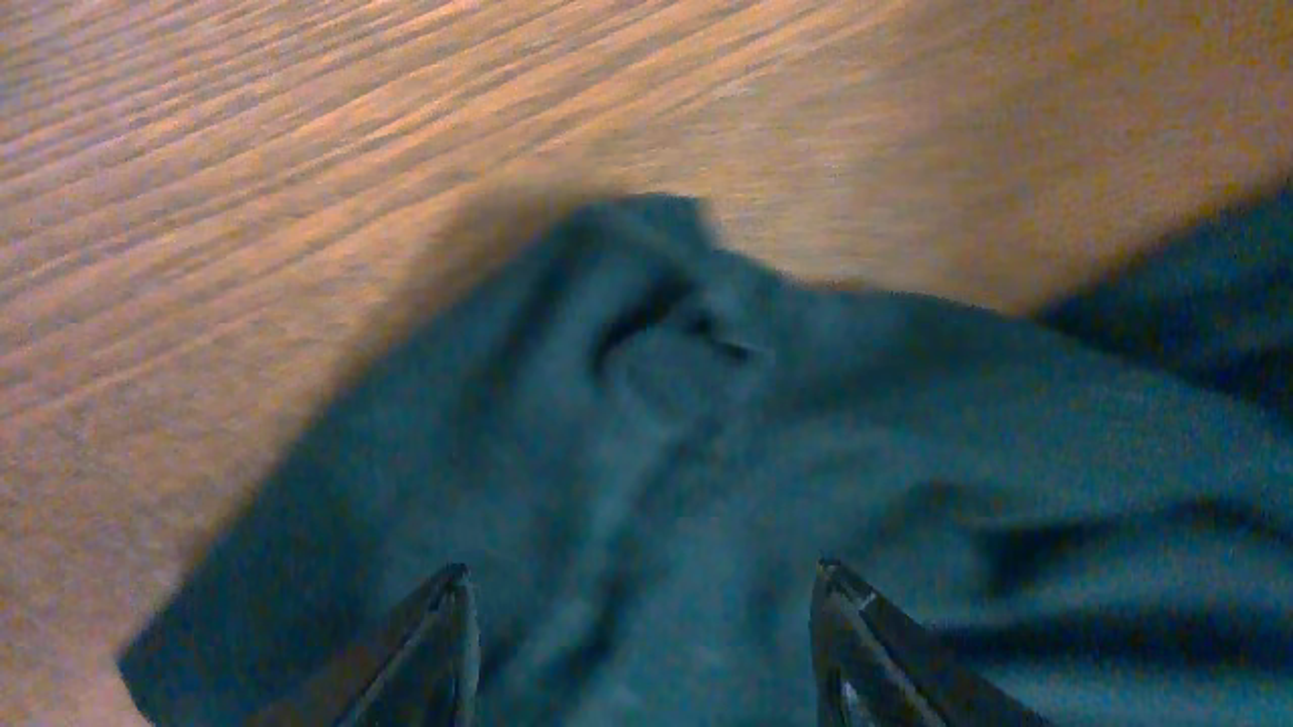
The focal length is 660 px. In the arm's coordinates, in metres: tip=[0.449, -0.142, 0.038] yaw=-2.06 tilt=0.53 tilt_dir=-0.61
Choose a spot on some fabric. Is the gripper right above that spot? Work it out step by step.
Fabric: pixel (661, 425)
Where the gripper would land: (629, 538)
Offset right in the image ≈ 0.007 m
Offset up in the image ≈ 0.024 m
Image right, in the arm's axes = (cos(yaw), sin(yaw)) = (cos(-2.06), sin(-2.06)) = (-0.470, -0.883)
Image up, in the arm's axes = (-sin(yaw), cos(yaw)) = (0.883, -0.470)
Move = offset right · image right + offset up · image up = 0.007 · (-0.470, -0.883) + 0.024 · (0.883, -0.470) = (0.018, -0.017) m
New position = tip + move = (0.449, -0.142) + (0.018, -0.017) = (0.467, -0.159) m
Distance to move = √(0.018² + (-0.017)²) = 0.025 m
Lined up (within 0.02 m)? 0.025 ≥ 0.02, so no
